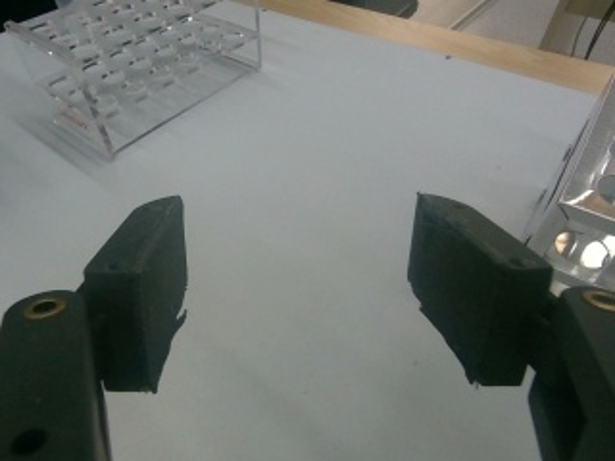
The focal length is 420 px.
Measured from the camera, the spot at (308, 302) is 8 inches away.
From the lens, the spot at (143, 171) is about 10 inches away.
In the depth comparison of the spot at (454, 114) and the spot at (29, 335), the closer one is the spot at (29, 335).
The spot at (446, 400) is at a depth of 7 inches.
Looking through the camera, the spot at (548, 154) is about 11 inches away.
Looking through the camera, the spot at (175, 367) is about 7 inches away.
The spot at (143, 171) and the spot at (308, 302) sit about 6 inches from each other.
